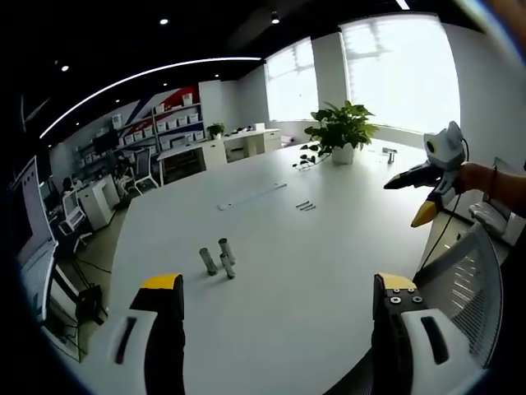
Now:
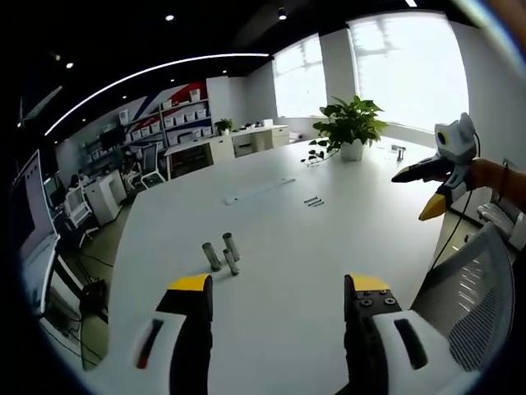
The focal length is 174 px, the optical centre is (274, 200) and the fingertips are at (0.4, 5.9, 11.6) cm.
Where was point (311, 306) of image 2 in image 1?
[307, 307]
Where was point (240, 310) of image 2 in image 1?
[237, 312]
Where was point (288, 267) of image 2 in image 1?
[282, 270]
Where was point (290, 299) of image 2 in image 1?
[285, 301]
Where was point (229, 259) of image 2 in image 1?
[226, 263]
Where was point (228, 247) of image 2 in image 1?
[224, 252]
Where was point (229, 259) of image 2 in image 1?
[225, 263]
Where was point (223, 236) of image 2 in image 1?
[219, 241]
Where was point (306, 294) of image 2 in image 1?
[301, 295]
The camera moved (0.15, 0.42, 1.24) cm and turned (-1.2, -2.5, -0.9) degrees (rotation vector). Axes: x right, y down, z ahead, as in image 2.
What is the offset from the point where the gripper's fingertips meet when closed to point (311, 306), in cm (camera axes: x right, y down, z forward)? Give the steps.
Same point in image 1: (307, 307)
Lens distortion: too large to triangulate
Depth by eye ≈ 24.2 cm
Right of the camera ≈ 6.0 cm
Down from the camera ≈ 17.3 cm
Offset = (right, down, depth) − fingertips = (6.0, 17.3, 24.2) − (0.4, 5.9, 11.6) = (5.6, 11.4, 12.6) cm
If I closed now, would that point be between the fingertips? no
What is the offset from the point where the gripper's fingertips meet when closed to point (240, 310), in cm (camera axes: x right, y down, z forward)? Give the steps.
Same point in image 1: (237, 312)
Lens distortion: too large to triangulate
Depth by eye ≈ 24.6 cm
Right of the camera ≈ -5.8 cm
Down from the camera ≈ 18.4 cm
Offset = (right, down, depth) − fingertips = (-5.8, 18.4, 24.6) − (0.4, 5.9, 11.6) = (-6.2, 12.5, 13.0) cm
If I closed now, would that point be between the fingertips? no
